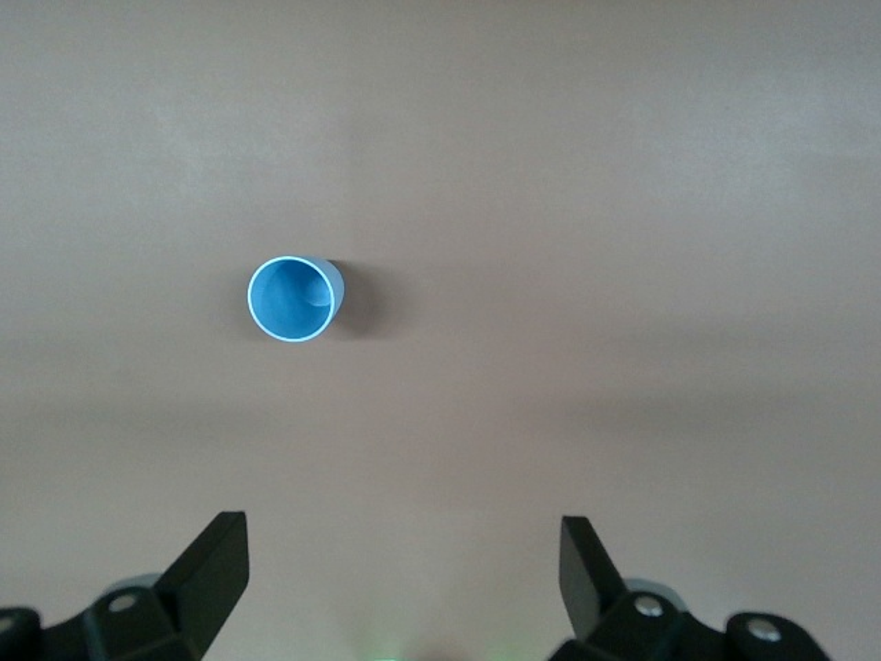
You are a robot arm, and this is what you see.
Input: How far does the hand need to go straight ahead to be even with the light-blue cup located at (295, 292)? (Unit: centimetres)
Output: about 42.0 cm
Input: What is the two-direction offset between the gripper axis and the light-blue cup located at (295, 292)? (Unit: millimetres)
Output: left by 145 mm, then up by 55 mm
